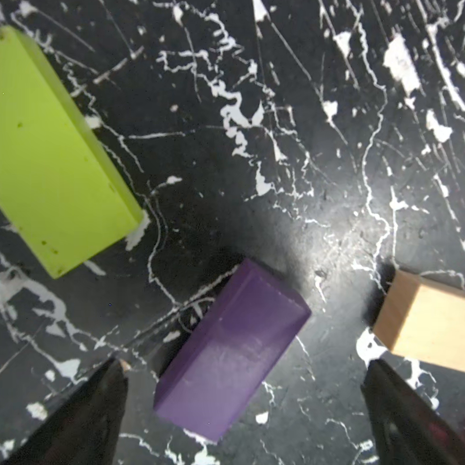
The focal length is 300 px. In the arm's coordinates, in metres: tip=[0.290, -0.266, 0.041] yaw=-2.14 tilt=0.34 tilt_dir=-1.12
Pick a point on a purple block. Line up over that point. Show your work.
Purple block: at (233, 349)
Spot straight below the gripper: (245, 351)
Offset right in the picture ~ -0.005 m
Offset up in the picture ~ 0.002 m
Picture right, in the arm's axes = (cos(yaw), sin(yaw)) = (cos(-2.14), sin(-2.14)) = (-0.539, -0.842)
Picture up, in the arm's axes = (-sin(yaw), cos(yaw)) = (0.842, -0.539)
Move = offset right * picture right + offset up * picture up = -0.005 * (-0.539, -0.842) + 0.002 * (0.842, -0.539) = (0.004, 0.003) m
Goal = tip + move = (0.290, -0.266) + (0.004, 0.003) = (0.294, -0.263) m
Distance to move = sqrt(0.004**2 + 0.003**2) = 0.005 m
Already lined up (within 0.02 m)? 0.005 < 0.02, so yes
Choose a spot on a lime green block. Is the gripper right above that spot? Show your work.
Lime green block: at (25, 150)
Spot straight below the gripper: (245, 351)
Offset right in the picture ~ -0.062 m
Offset up in the picture ~ 0.067 m
Picture right, in the arm's axes = (cos(yaw), sin(yaw)) = (cos(-2.14), sin(-2.14)) = (-0.539, -0.842)
Picture up, in the arm's axes = (-sin(yaw), cos(yaw)) = (0.842, -0.539)
Move = offset right * picture right + offset up * picture up = -0.062 * (-0.539, -0.842) + 0.067 * (0.842, -0.539) = (0.090, 0.016) m
Goal = tip + move = (0.290, -0.266) + (0.090, 0.016) = (0.380, -0.250) m
Distance to move = sqrt(0.090**2 + 0.016**2) = 0.091 m
Lined up (within 0.02 m)? 0.091 >= 0.02, so no
